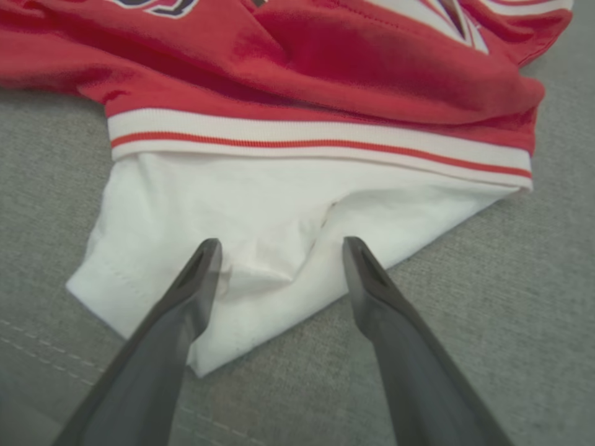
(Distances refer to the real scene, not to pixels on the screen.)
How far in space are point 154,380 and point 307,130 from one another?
0.097 metres

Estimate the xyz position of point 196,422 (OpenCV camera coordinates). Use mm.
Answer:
(-31, 61, 89)

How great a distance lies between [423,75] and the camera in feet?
0.372

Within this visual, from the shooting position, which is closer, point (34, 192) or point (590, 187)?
point (34, 192)

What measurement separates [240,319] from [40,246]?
0.078m

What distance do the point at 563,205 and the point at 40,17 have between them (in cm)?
24.6

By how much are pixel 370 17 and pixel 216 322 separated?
11.7cm

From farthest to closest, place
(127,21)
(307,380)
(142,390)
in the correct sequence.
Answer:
1. (127,21)
2. (307,380)
3. (142,390)

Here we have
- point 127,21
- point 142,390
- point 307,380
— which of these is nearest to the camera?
point 142,390

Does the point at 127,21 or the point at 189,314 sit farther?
the point at 127,21

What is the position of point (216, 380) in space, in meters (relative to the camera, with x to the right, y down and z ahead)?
(-0.025, 0.049, 0.093)

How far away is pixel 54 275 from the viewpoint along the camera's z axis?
99mm

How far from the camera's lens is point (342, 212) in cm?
11.3

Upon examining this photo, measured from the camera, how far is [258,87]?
117 mm

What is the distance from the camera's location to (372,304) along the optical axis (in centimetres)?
8.2

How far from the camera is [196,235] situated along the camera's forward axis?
0.101 metres

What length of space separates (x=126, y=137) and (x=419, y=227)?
110mm

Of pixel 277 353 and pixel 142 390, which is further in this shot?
pixel 277 353

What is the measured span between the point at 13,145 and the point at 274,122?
109 mm

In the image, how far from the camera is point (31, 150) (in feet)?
0.370

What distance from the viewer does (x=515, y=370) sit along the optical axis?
0.103m

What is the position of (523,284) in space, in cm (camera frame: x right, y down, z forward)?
(8.0, 2.2, 11.4)

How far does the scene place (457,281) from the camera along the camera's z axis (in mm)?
112
